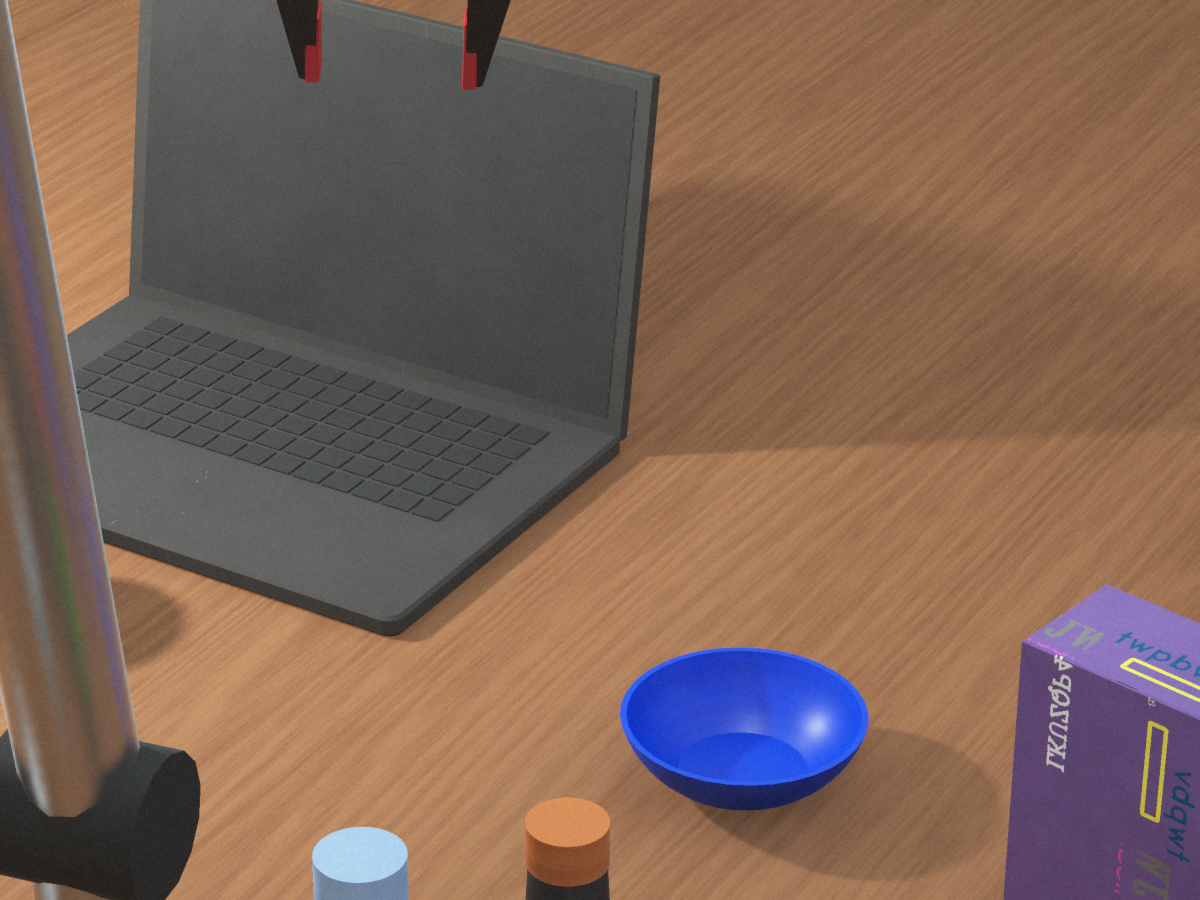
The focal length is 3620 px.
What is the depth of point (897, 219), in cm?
223.0
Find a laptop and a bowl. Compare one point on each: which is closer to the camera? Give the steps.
Laptop: pixel (363, 303), depth ~ 202.7 cm
Bowl: pixel (744, 726), depth ~ 173.1 cm
Compare the depths: 173.1 < 202.7
Answer: bowl
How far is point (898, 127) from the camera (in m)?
2.350
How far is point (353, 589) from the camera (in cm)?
182.7
